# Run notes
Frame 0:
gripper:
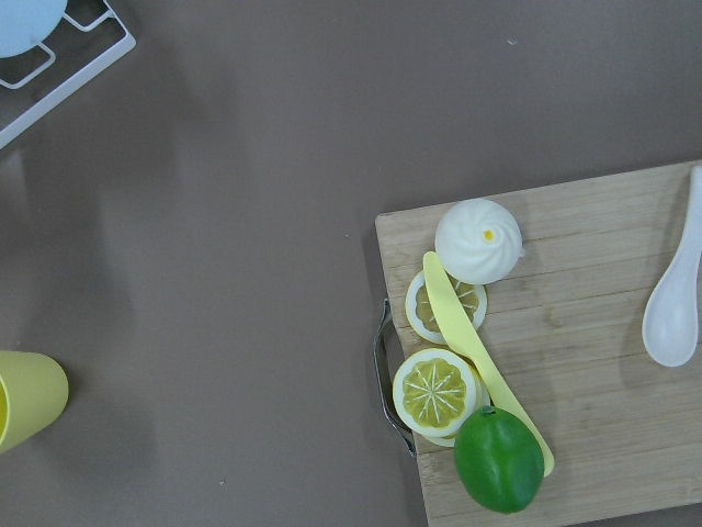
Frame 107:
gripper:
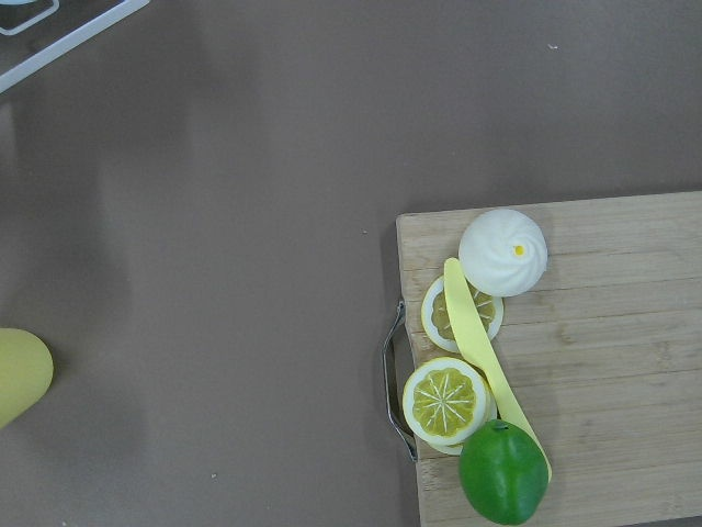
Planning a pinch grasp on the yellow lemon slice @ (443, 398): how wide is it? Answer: 0.060 meters or so.
